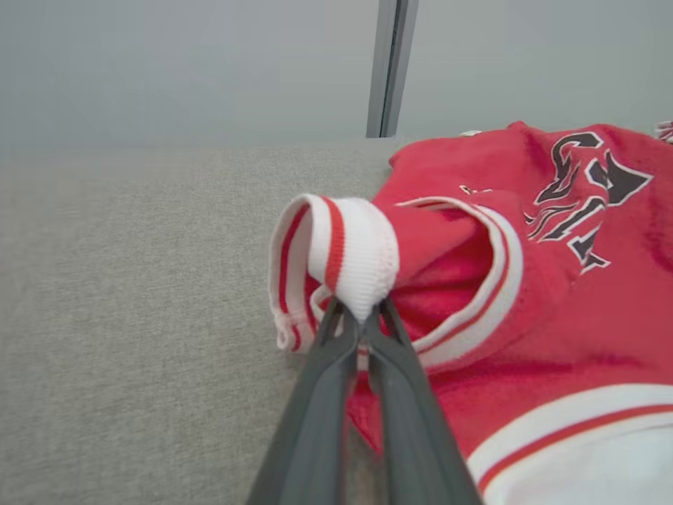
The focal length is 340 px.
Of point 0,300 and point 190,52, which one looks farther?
point 190,52

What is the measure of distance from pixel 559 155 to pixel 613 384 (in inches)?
7.00

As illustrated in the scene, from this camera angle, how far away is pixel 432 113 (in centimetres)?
67.2

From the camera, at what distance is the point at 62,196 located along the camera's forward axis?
9.97 inches

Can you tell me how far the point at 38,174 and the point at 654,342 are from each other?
417 millimetres

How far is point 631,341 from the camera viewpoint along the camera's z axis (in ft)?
0.471

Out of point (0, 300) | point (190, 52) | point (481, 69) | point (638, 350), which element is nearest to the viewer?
point (638, 350)

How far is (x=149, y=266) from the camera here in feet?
0.632

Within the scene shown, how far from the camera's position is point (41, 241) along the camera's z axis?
8.28 inches

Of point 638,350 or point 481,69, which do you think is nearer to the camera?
point 638,350

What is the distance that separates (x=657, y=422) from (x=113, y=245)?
0.275 metres

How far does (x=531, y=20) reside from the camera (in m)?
0.592

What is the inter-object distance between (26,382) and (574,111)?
3.149ft

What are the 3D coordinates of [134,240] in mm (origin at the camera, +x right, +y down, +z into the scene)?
(-116, -6, 210)

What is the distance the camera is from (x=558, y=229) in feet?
0.637

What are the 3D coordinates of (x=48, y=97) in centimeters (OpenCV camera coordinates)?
(-40.6, -21.9, 51.5)

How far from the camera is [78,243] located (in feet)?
0.683

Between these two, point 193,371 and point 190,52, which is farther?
point 190,52

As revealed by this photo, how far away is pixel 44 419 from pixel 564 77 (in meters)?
0.902

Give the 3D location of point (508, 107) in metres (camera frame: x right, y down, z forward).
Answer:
(0.358, -0.302, 0.694)

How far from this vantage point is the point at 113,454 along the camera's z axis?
122 mm

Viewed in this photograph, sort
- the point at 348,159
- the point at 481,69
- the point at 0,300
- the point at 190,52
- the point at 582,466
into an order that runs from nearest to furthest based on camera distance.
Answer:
the point at 582,466, the point at 0,300, the point at 348,159, the point at 190,52, the point at 481,69

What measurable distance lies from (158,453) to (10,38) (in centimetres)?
60.1
